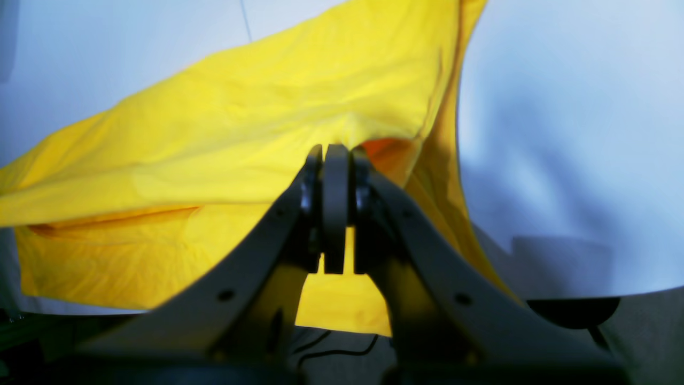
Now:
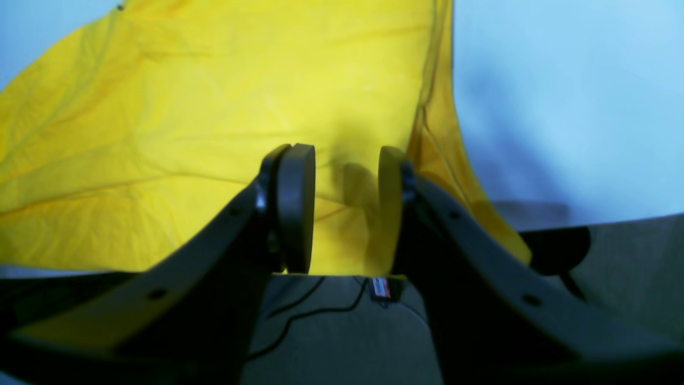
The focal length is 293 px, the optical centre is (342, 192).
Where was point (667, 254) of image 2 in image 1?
out of view
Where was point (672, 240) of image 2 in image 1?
out of view
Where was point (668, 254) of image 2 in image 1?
out of view
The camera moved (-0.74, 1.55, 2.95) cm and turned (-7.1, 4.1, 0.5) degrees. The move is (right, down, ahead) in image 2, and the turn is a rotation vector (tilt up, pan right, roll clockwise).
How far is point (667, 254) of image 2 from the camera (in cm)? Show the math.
Match in image 1: out of view, so can't triangulate
Depth by eye ~ 72.2 cm
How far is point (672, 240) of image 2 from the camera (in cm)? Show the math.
Match in image 1: out of view, so can't triangulate
Depth by eye ~ 71.3 cm
